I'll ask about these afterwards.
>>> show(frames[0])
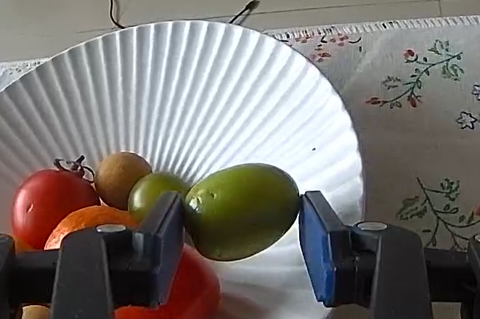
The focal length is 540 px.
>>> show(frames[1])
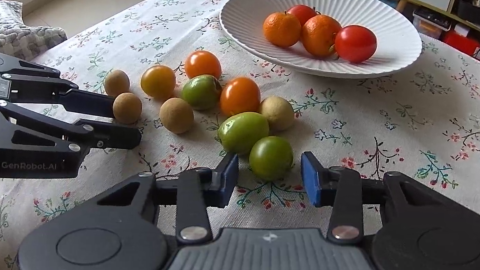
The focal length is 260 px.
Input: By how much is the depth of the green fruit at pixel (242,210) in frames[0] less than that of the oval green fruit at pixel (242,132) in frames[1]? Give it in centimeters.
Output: 2.8 centimeters.
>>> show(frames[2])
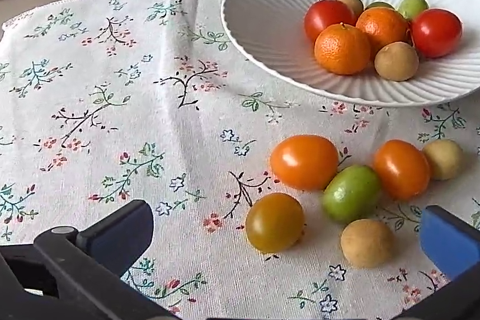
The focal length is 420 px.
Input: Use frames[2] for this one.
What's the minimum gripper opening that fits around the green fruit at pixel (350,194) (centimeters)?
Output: About 3.3 centimeters.
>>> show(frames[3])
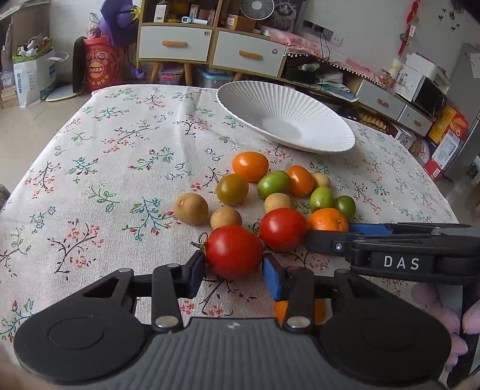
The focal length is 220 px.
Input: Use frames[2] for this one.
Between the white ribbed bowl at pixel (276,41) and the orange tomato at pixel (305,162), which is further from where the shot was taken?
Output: The white ribbed bowl.
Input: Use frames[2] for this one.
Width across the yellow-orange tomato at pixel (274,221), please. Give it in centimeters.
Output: About 3.0 centimeters.
